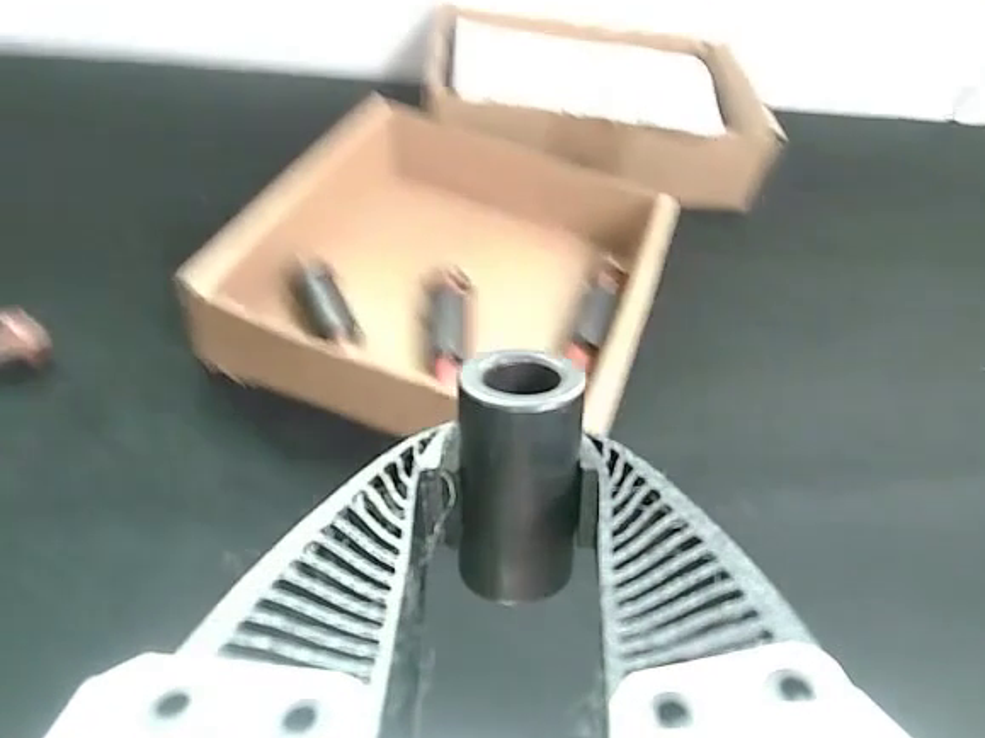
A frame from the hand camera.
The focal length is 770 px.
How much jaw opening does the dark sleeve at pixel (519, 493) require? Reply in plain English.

I'd say 1.9 cm.

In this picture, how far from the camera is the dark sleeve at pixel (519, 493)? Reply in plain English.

Around 11.8 cm.

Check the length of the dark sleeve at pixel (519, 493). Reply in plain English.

Probably 4.1 cm.

